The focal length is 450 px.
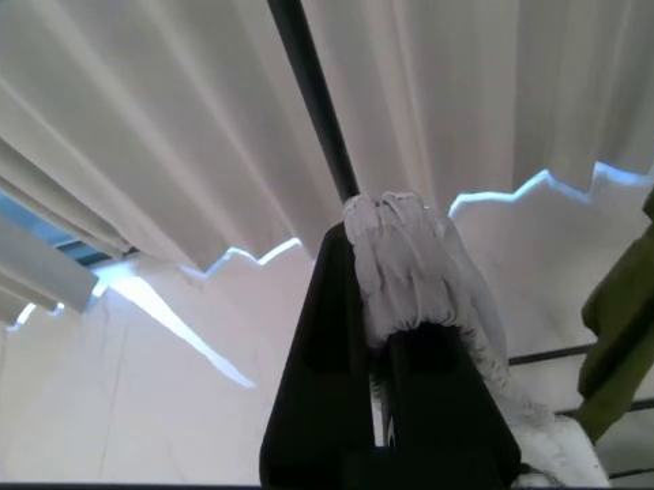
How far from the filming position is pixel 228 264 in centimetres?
153.9

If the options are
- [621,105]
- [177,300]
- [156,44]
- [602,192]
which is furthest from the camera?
[177,300]

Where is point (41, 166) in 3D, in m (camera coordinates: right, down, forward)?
(-0.760, -0.209, 1.160)

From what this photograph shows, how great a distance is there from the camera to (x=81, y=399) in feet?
4.674

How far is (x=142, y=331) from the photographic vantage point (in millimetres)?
1495

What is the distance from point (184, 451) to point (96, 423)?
0.344 m

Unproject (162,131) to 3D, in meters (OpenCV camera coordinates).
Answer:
(-0.403, -0.280, 1.079)

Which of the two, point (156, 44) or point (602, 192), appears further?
point (602, 192)

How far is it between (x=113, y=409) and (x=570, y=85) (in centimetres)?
157.5

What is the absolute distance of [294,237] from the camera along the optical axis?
1471 mm

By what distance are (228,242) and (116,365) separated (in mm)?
549

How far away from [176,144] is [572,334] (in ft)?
3.636

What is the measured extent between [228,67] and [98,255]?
1.065 metres

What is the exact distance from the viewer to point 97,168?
1124 millimetres

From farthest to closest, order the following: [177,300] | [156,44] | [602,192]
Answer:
[177,300]
[602,192]
[156,44]

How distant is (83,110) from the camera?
1.002 m

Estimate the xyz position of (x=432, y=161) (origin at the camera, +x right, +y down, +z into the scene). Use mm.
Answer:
(288, -229, 1212)

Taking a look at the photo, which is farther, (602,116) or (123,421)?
(123,421)

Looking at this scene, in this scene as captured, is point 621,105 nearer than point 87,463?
Yes

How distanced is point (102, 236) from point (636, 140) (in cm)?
164.7

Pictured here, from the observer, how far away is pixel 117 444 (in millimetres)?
1307

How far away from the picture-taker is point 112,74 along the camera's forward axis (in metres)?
0.934

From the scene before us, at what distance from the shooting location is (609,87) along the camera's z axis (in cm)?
105.2
